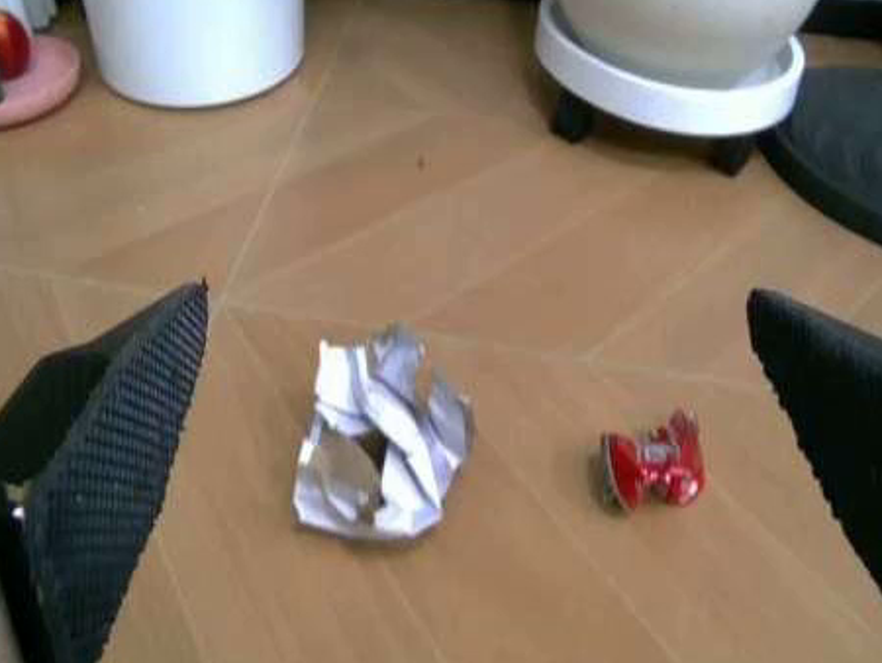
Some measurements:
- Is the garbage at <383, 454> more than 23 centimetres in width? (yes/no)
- no
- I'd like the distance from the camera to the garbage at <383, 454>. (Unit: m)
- roughly 0.545 metres
